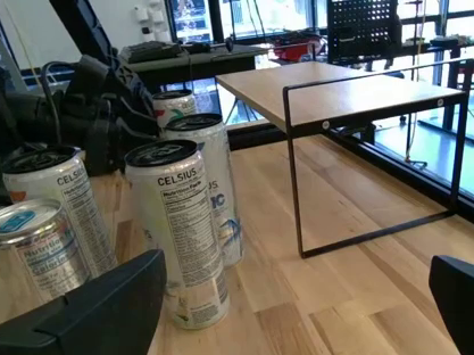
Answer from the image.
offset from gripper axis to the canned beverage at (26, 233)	Left 16.8 centimetres; down 4.4 centimetres.
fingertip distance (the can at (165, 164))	17.3 centimetres.
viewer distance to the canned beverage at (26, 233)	23.3 centimetres.
